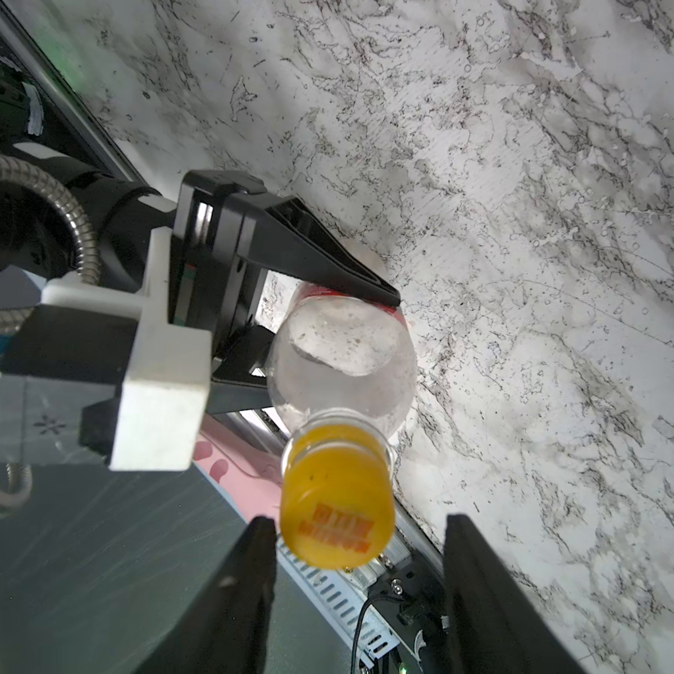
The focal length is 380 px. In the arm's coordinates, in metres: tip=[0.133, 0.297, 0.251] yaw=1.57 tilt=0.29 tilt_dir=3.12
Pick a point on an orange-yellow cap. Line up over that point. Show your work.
Orange-yellow cap: at (336, 483)
Going straight down, the gripper lands at: (367, 542)
Offset right in the image ≈ -0.007 m
Offset up in the image ≈ 0.018 m
Image right, in the arm's axes = (cos(yaw), sin(yaw)) = (cos(1.57), sin(1.57)) = (0.001, 1.000)
Image up, in the arm's axes = (-sin(yaw), cos(yaw)) = (-1.000, 0.001)
Move = offset right × image right + offset up × image up = -0.007 × (0.001, 1.000) + 0.018 × (-1.000, 0.001) = (-0.018, -0.007) m
New position = tip + move = (0.133, 0.297) + (-0.018, -0.007) = (0.115, 0.290) m
Length of the move = √((-0.018)² + (-0.007)²) = 0.019 m
Lined up already (within 0.02 m)? 0.019 < 0.02, so yes
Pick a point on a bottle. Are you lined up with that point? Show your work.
Bottle: at (340, 525)
Going straight down, the gripper lands at: (367, 542)
Offset right in the image ≈ -0.006 m
Offset up in the image ≈ 0.009 m
Image right, in the arm's axes = (cos(yaw), sin(yaw)) = (cos(1.57), sin(1.57)) = (0.001, 1.000)
Image up, in the arm's axes = (-sin(yaw), cos(yaw)) = (-1.000, 0.001)
Move = offset right × image right + offset up × image up = -0.006 × (0.001, 1.000) + 0.009 × (-1.000, 0.001) = (-0.009, -0.006) m
New position = tip + move = (0.133, 0.297) + (-0.009, -0.006) = (0.124, 0.291) m
Length of the move = √((-0.009)² + (-0.006)²) = 0.011 m
Lined up (within 0.02 m)? 0.011 < 0.02, so yes
